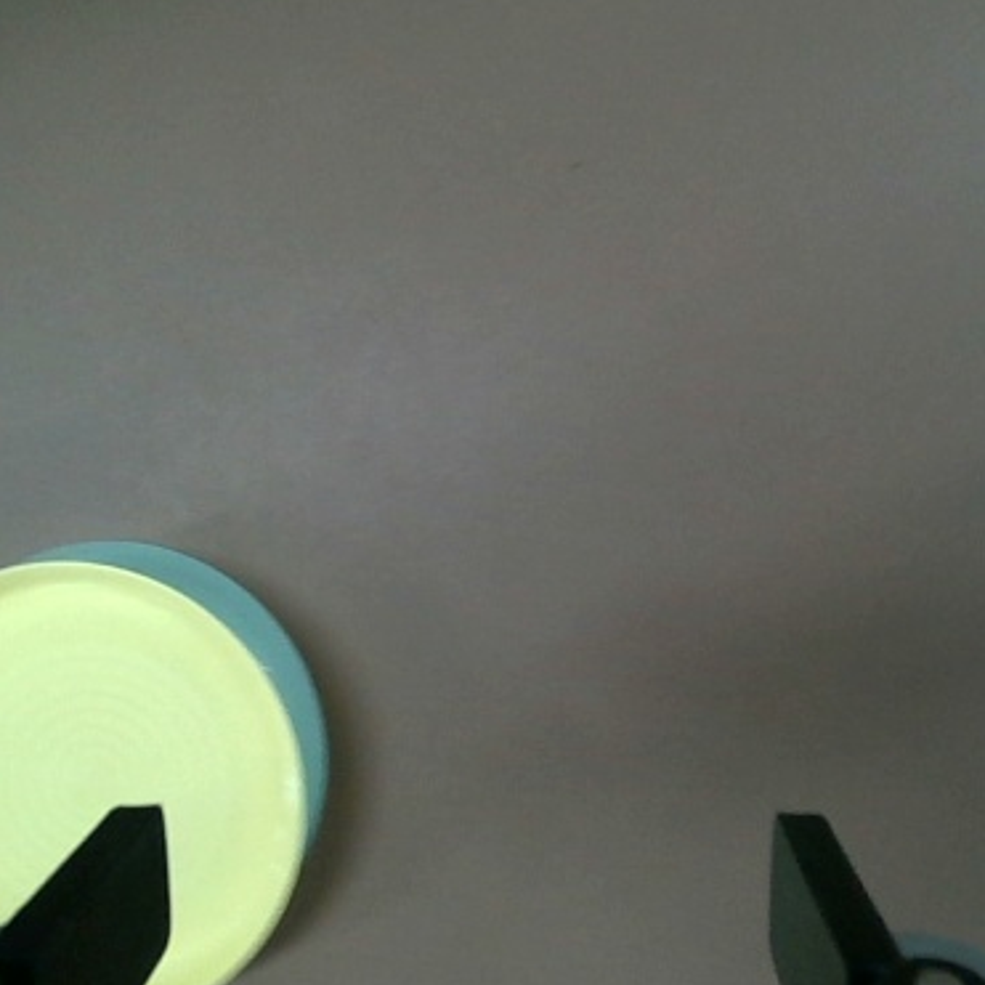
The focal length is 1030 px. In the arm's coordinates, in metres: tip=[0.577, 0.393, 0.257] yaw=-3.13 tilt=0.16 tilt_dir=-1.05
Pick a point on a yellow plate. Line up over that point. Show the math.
Yellow plate: at (57, 691)
Going straight down, the gripper lands at: (570, 623)
Gap right in the picture ≈ -0.202 m
Gap up in the picture ≈ -0.023 m
Picture right, in the arm's axes = (cos(yaw), sin(yaw)) = (cos(-3.13), sin(-3.13)) = (-1.000, -0.012)
Picture up, in the arm's axes = (-sin(yaw), cos(yaw)) = (0.012, -1.000)
Move = gap right × picture right + gap up × picture up = -0.202 × (-1.000, -0.012) + (-0.023) × (0.012, -1.000) = (0.202, 0.025) m
New position = tip + move = (0.577, 0.393) + (0.202, 0.025) = (0.779, 0.418) m
Distance to move = √(0.202² + 0.025²) = 0.204 m
Already lined up (within 0.02 m)? 0.204 ≥ 0.02, so no
